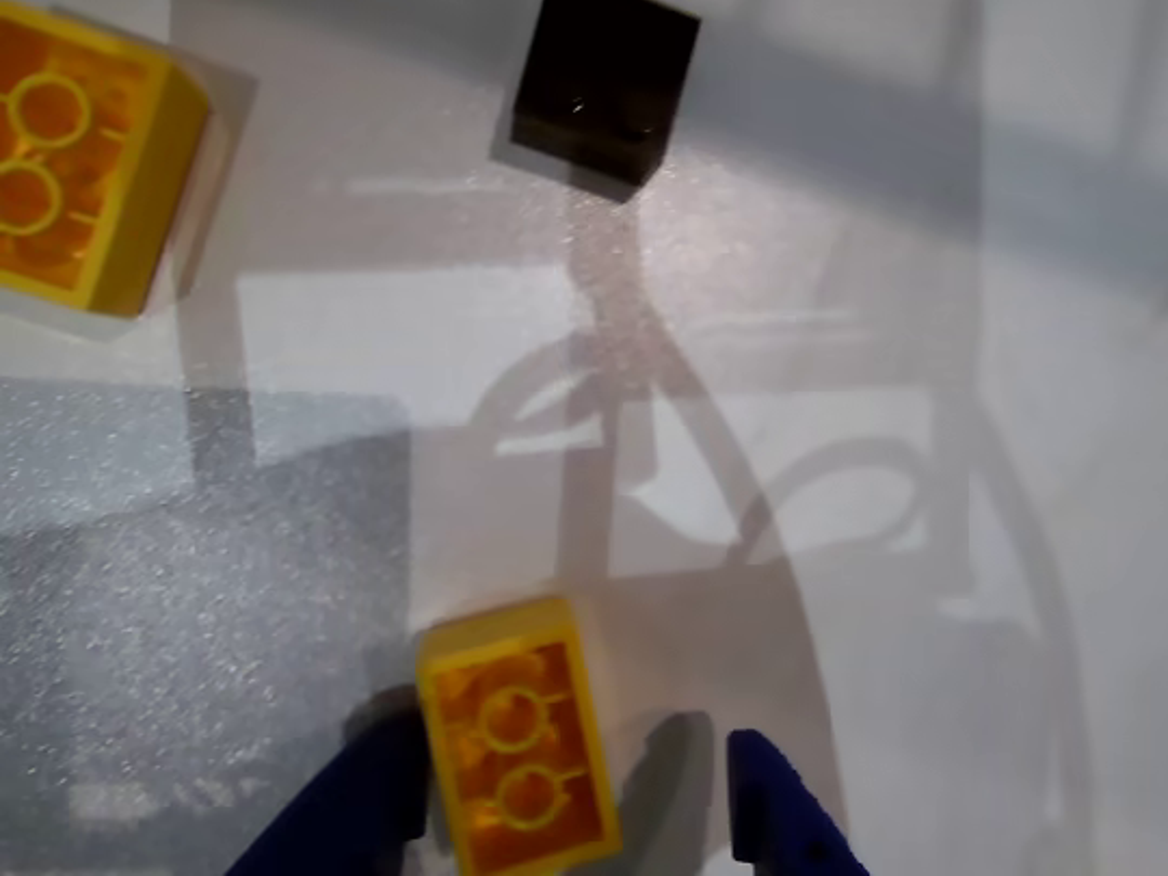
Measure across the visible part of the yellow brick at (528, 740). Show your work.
Real size ≈ 1.8 cm
Edges: (434, 760), (594, 726)
Apparent size = sqrt((594 - 434)^2 + (760 - 726)^2) = 164 px
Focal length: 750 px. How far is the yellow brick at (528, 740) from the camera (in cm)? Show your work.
Distance from the camera = focal length * real size / apparent size = 750 * 1.8 / 164 = 8.2 cm
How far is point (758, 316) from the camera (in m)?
0.103
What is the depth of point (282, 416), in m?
0.091
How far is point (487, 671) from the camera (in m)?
0.087
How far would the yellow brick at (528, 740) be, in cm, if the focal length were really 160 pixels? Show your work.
Distance from the camera = focal length * real size / apparent size = 160 * 1.8 / 164 = 1.8 cm
